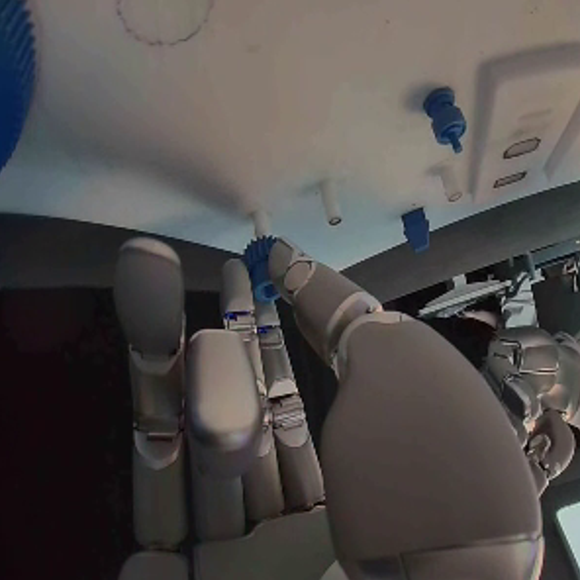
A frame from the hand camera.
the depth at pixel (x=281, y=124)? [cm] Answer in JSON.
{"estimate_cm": 9.8}
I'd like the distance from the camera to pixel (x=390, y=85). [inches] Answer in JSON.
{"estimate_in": 3.4}
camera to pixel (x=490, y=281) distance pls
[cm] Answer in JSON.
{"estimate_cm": 121.7}
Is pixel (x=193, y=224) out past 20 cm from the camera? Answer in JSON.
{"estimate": false}
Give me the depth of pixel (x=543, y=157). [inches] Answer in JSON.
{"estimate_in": 4.6}
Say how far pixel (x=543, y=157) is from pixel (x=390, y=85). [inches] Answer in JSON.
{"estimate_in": 5.1}
